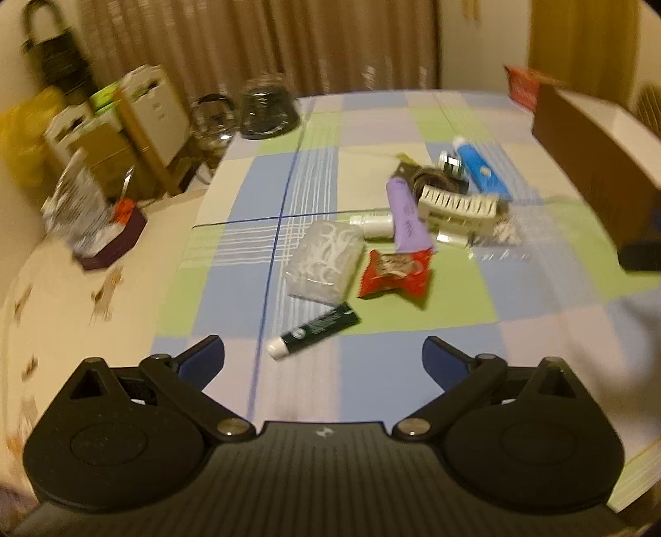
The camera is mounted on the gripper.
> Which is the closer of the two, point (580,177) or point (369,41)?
point (580,177)
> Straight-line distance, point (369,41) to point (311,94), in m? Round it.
0.42 metres
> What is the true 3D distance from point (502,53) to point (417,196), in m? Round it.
0.80 metres
